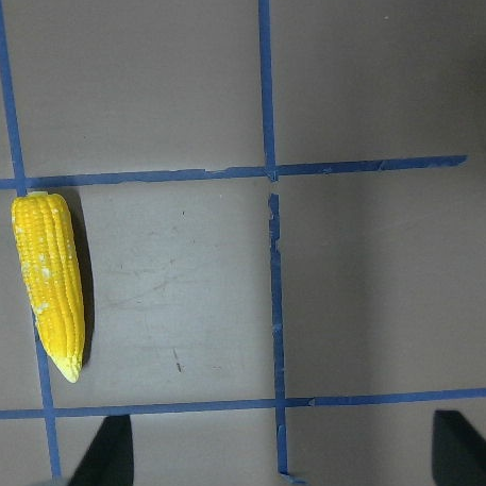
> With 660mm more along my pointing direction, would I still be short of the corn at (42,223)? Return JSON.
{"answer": false}
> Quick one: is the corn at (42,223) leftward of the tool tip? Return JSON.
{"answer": true}
